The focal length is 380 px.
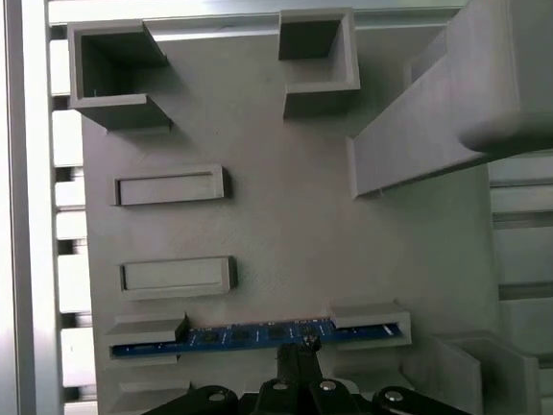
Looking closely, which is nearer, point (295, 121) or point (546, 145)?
point (546, 145)

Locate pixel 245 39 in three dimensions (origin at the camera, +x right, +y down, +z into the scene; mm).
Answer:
(-17, -91, 205)

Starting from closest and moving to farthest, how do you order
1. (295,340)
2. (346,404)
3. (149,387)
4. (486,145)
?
(486,145) < (346,404) < (295,340) < (149,387)

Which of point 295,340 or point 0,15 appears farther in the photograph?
point 0,15

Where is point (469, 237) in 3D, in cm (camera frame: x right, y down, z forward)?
(10.5, 1.6, 20.6)

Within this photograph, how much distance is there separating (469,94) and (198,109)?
156mm

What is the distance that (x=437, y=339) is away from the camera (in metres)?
0.197

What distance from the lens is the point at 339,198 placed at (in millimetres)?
203

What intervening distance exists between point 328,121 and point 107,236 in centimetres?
13.2

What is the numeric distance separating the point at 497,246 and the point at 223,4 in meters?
0.205

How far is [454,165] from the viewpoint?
0.095 metres

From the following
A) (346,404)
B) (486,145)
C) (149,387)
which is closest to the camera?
(486,145)

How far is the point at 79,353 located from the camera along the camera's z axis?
20.1 cm

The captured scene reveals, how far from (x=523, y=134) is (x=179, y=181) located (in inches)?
6.08

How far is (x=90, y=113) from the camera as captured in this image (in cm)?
17.2

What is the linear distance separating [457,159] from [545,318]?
0.584 ft

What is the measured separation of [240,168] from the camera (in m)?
0.202

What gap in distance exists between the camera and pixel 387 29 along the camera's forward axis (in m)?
0.208

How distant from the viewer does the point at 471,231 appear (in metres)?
0.206

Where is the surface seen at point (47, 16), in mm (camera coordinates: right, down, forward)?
(-128, -106, 209)

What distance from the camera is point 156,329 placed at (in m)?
0.178

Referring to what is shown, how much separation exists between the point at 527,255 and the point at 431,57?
123mm
